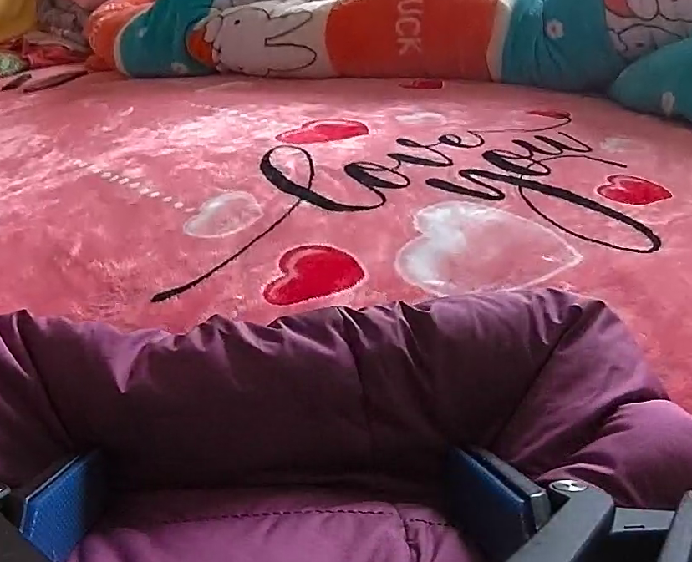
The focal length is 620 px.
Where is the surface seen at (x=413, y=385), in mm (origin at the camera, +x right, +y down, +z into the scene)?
(16, 24, 144)

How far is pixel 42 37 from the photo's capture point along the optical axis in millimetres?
1361

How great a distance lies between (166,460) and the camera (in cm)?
14.0

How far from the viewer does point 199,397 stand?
5.49 inches

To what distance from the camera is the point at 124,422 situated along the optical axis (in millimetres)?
138

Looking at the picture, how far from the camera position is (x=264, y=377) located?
0.463 ft

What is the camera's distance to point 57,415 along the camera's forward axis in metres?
0.14

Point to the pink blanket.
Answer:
(400,195)

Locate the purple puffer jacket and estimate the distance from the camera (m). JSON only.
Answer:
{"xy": [317, 363], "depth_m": 0.143}

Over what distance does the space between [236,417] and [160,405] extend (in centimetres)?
1.8

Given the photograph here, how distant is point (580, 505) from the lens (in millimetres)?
90

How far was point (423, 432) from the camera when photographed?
0.14m

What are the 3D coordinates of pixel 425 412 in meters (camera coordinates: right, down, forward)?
(0.019, 0.031, 0.144)
